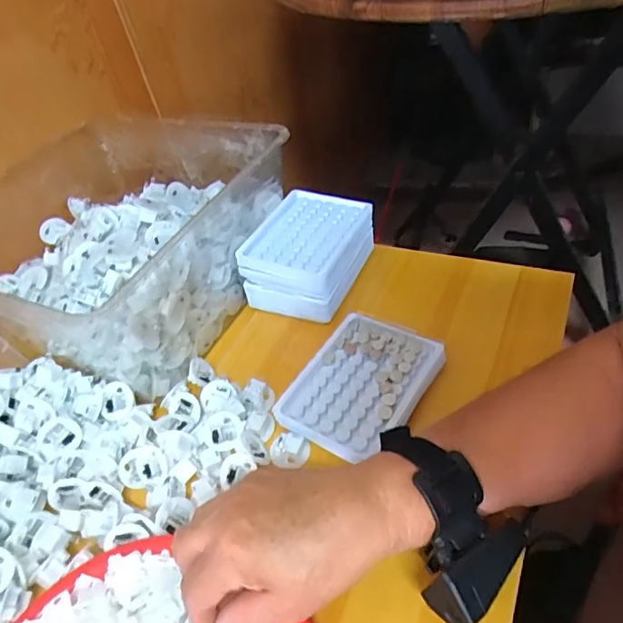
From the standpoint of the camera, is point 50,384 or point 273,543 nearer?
point 273,543

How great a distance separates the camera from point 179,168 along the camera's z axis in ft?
2.039

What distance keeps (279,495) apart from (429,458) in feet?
0.302

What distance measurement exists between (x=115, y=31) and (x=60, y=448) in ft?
1.700

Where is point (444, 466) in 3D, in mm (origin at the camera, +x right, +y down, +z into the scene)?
(78, 91, 296)

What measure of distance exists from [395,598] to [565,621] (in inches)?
4.24

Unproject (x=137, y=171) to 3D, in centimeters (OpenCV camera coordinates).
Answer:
(-22.5, -18.2, 65.1)

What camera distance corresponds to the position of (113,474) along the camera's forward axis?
1.342 feet

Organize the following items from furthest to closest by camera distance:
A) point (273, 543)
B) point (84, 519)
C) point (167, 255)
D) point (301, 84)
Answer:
1. point (301, 84)
2. point (167, 255)
3. point (84, 519)
4. point (273, 543)

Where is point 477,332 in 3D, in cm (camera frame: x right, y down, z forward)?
(17.4, 2.2, 52.9)

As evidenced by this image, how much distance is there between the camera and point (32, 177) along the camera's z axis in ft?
2.019

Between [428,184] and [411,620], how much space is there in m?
1.324

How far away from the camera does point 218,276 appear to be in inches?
19.53

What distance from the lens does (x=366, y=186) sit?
1.567m

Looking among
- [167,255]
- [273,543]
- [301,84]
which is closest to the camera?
[273,543]

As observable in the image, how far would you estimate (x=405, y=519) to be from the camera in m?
0.281

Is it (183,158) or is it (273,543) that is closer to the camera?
(273,543)

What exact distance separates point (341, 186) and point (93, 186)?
1029 mm

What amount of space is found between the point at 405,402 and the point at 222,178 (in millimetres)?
353

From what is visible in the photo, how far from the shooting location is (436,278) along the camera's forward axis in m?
0.553

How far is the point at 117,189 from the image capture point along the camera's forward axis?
2.207ft

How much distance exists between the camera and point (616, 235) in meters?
1.280
